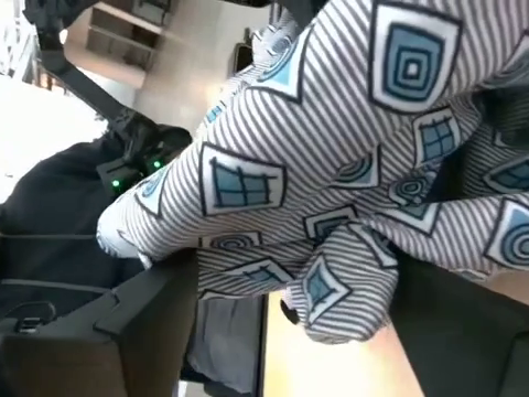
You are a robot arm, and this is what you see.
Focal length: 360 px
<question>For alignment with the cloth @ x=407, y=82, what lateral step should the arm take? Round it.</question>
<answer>2 cm to the right, roughly.</answer>
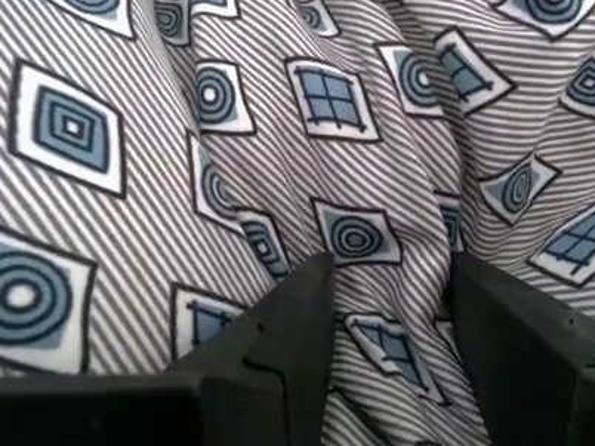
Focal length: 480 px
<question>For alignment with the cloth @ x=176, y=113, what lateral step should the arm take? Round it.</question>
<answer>5 cm to the left, roughly.</answer>
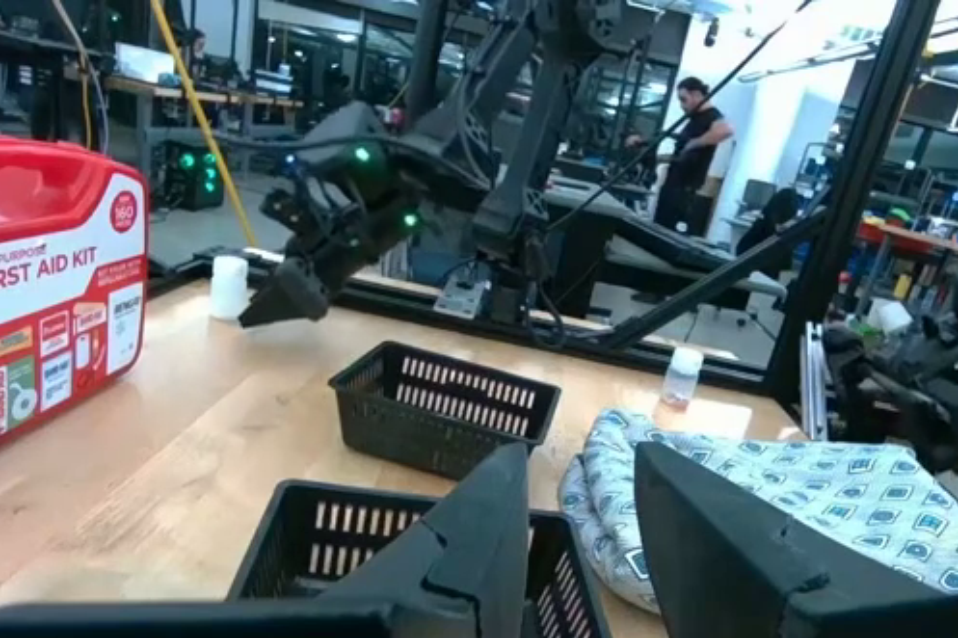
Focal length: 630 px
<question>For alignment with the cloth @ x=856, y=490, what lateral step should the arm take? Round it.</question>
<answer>24 cm to the right, roughly.</answer>
